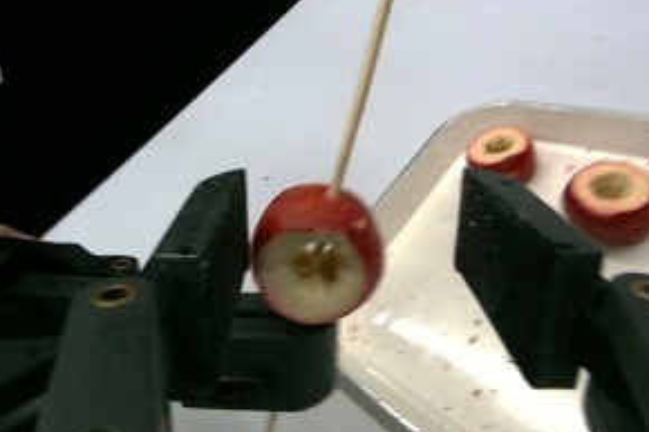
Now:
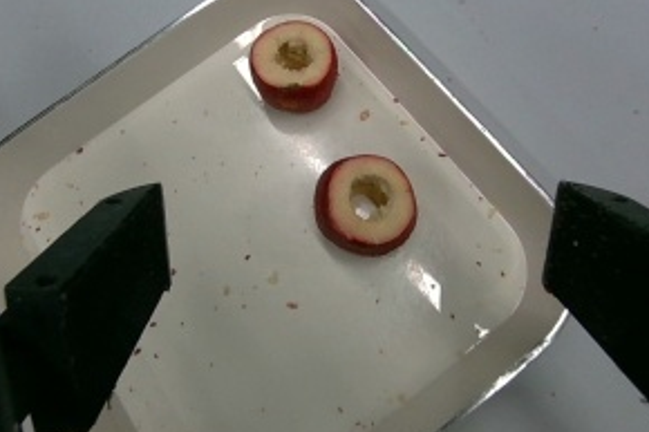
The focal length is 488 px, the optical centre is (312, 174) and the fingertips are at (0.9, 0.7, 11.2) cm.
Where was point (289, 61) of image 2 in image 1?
[495, 150]
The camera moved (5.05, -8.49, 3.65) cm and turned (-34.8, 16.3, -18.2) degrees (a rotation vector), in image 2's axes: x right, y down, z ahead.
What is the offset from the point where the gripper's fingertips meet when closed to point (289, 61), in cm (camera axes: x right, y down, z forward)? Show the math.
In image 1: (495, 150)
Lens distortion: small
Without the rotation = (495, 150) rotated by (34.8, -16.3, 18.2) degrees = (418, -131)
Disparity in y = -131 - 61 = -192 px
Pixels from centre = -131 - 174 = -305 px
Depth = (focal length * move down - pixels from centre * move ahead) / disparity = (488 * (-8.49) - (-305) * 3.65) / (-192) = (-4143.12 - (-1113.25)) / (-192) = -3029.87 / (-192) = 15.8 cm
Right of the camera = (x - centre x) * depth / focal length = (289 - 312) * 15.8 / 488 = -0.7 cm
Down from the camera = (y - centre y) * depth / focal length = (61 - 174) * 15.8 / 488 = -3.7 cm
From the fingertips = (right, down, depth) - fingertips = (-0.7, -3.7, 15.8) - (0.9, 0.7, 11.2) = (-1.6, -4.4, 4.6) cm
Would the fingertips close on that exact spot? no
